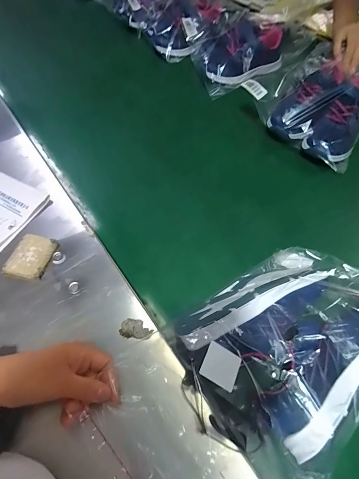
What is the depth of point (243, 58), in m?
0.63
